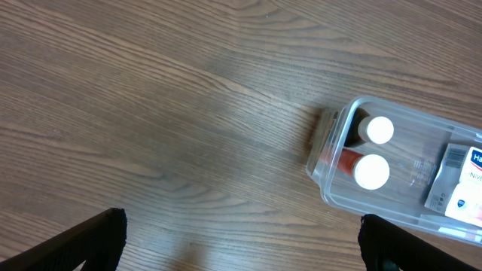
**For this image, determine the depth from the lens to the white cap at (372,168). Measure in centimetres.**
Roughly 23.1 cm from the viewpoint.

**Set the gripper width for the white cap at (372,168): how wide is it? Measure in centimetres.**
That'd be about 3.4 cm.

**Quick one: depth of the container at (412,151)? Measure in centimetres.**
Roughly 38.6 cm from the viewpoint.

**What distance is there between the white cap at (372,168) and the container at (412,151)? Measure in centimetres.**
Roughly 21.4 cm in a straight line.

